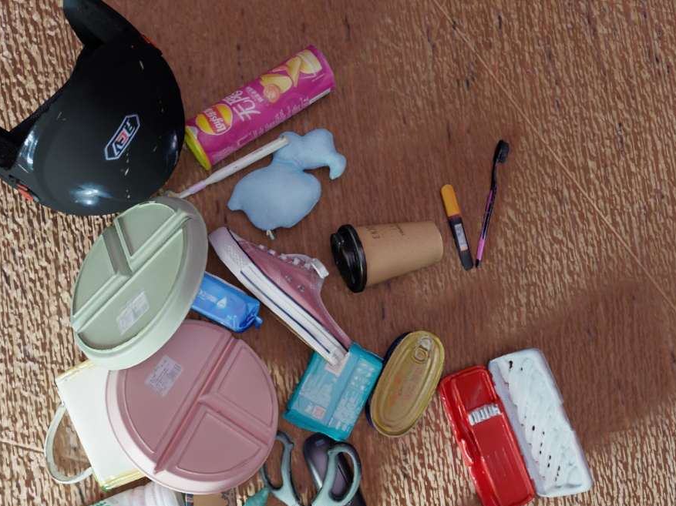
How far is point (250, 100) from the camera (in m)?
0.916
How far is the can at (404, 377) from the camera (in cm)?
95.2
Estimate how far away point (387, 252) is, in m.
0.900
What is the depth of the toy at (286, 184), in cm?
95.6
